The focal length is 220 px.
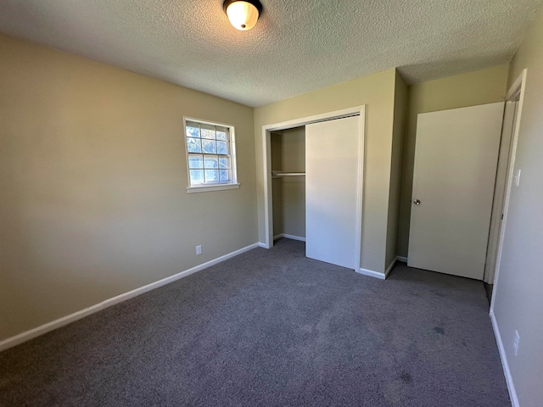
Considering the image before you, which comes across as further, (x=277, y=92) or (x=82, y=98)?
(x=277, y=92)

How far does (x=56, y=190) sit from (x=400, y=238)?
4097mm

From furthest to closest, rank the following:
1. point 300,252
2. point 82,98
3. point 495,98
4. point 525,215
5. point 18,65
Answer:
point 300,252, point 495,98, point 82,98, point 18,65, point 525,215

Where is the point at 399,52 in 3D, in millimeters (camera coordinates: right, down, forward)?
(1194, -1408, 2051)

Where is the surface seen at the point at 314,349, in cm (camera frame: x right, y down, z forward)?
(33, 113, 169)

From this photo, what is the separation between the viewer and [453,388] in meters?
1.37

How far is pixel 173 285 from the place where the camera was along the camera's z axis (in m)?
2.72

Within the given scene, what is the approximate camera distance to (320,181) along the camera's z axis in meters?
3.17

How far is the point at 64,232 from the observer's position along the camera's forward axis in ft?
6.55

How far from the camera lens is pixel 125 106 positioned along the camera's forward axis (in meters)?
2.30

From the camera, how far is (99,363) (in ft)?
5.29

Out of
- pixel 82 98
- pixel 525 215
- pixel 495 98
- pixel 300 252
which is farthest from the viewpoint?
pixel 300 252

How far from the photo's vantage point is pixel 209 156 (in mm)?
3232

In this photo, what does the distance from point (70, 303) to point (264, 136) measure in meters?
3.16

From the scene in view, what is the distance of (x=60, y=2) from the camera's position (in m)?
1.37

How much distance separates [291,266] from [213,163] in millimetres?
1919

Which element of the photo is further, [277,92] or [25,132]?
[277,92]

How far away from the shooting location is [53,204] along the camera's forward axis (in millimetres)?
1928

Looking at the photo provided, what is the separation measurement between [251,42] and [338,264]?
284 centimetres

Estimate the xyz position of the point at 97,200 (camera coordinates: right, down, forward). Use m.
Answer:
(-1.71, -0.03, 2.17)

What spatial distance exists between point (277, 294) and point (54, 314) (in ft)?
6.84

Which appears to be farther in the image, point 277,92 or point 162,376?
point 277,92

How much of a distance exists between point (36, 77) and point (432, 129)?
4063mm
